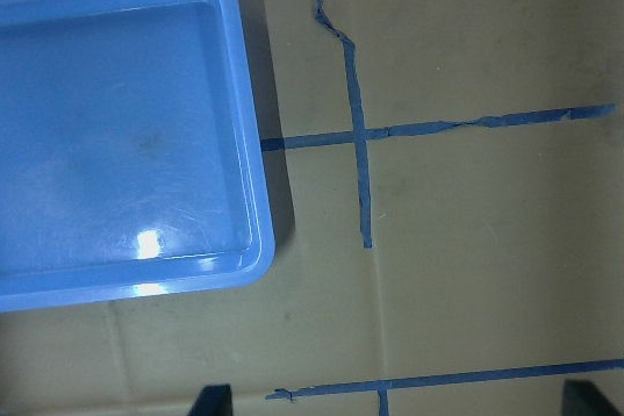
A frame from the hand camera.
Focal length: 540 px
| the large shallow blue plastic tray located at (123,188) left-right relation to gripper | left |
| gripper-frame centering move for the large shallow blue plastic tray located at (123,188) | left by 0.22m / up by 0.03m |
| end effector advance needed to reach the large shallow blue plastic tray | 0.32m |
